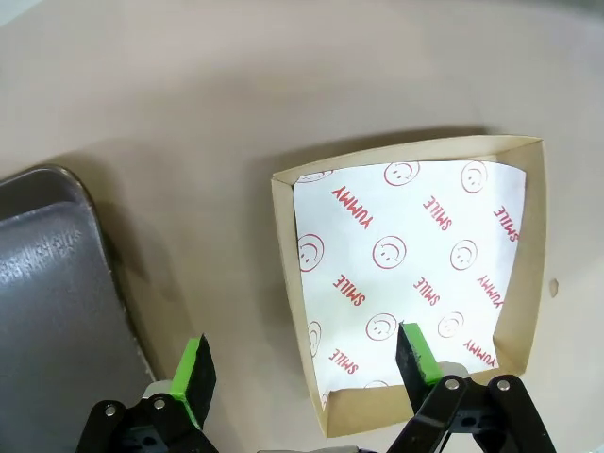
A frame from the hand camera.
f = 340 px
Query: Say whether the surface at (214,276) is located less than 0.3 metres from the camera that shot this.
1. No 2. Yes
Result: 2
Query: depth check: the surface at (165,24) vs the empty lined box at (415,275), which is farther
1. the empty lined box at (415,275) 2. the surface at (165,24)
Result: 1
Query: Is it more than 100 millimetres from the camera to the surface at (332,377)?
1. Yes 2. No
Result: 1
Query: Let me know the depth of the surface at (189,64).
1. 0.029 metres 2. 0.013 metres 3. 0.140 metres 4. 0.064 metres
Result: 3
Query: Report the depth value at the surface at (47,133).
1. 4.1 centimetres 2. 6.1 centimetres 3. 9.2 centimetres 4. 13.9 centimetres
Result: 4
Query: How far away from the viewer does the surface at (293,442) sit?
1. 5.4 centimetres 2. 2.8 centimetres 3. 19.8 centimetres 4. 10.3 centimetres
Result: 3
